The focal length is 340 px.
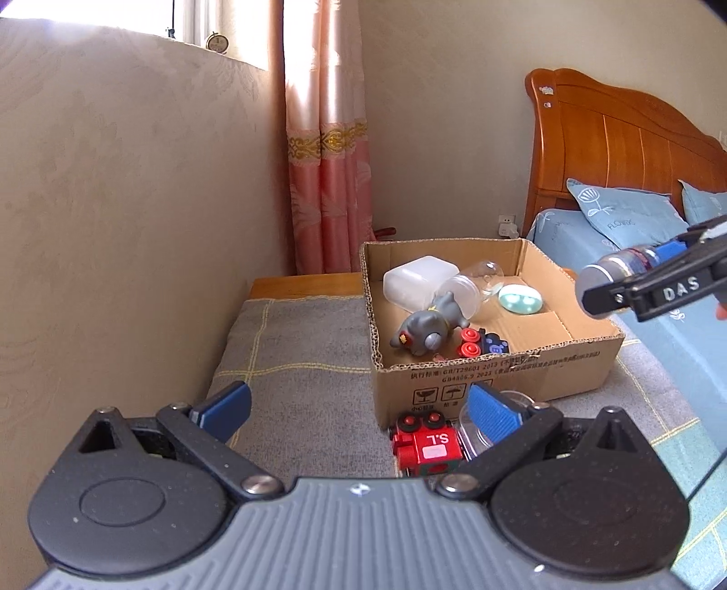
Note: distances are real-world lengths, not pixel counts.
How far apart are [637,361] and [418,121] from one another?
118.6cm

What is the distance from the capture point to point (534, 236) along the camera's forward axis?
122.9 cm

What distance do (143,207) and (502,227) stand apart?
1.487 metres

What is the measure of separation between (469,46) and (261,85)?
0.999 meters

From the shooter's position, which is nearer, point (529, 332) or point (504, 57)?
point (529, 332)

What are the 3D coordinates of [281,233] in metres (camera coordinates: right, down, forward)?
(-0.177, -0.165, 0.747)

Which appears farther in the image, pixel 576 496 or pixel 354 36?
pixel 354 36

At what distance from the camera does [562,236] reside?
3.362 ft

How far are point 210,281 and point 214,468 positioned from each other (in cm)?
35.1

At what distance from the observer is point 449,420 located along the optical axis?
26.8 centimetres

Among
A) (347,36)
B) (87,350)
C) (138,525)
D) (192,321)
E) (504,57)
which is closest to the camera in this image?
(138,525)

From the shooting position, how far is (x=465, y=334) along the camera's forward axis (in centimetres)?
32.4

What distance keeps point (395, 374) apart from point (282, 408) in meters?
0.124

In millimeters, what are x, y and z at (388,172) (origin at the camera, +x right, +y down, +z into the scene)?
(120, -544, 1308)

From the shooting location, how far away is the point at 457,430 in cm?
25.2

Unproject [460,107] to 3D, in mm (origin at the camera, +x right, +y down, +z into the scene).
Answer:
(406, -796, 1152)

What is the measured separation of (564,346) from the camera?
249mm

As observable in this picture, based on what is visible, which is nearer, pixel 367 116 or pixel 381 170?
pixel 367 116

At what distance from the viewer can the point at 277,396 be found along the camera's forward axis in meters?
0.315

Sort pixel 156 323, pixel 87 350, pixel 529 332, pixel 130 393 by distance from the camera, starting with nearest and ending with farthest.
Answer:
pixel 87 350 → pixel 130 393 → pixel 156 323 → pixel 529 332

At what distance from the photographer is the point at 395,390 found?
0.255 m

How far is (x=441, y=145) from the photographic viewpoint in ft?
4.087

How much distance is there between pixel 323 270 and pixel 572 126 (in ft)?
3.849
